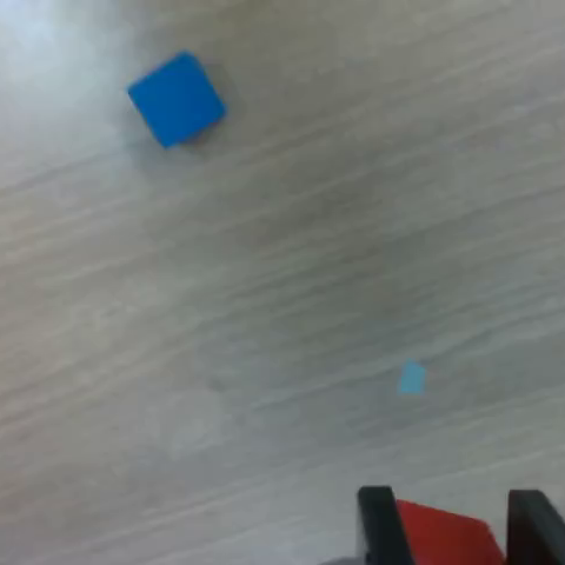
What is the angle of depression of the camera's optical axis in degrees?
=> 74
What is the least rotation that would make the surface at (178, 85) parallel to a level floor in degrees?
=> 0
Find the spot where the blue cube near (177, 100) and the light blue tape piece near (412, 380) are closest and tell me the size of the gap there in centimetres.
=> 13.4
